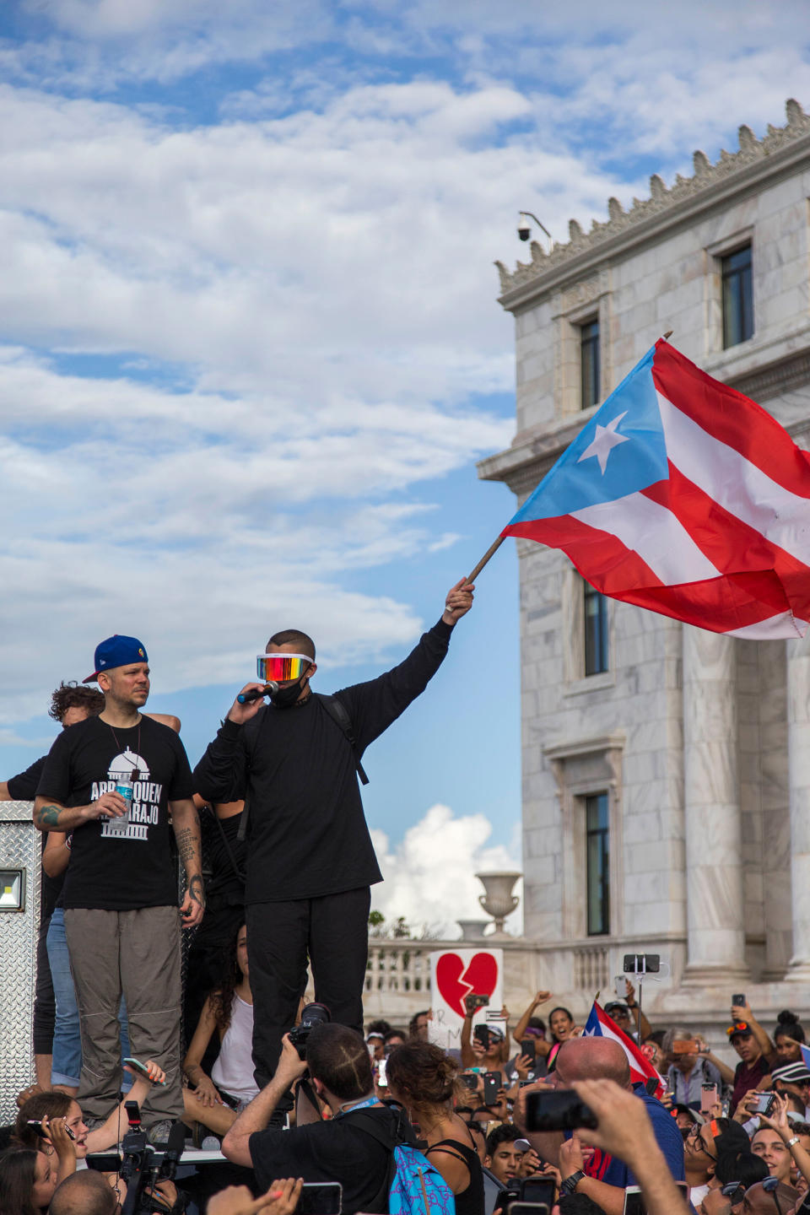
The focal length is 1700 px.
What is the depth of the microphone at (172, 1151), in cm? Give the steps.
Edge pixels: (181, 1122), (165, 1180)
True span across the line of sight ≈ 17.5 cm
Span in the image = √((181 - 165)² + (1180 - 1122)²) = 60 px
Depth = focal length × true span / span in the image = 1700 × 17.5 / 60 = 495.8 cm
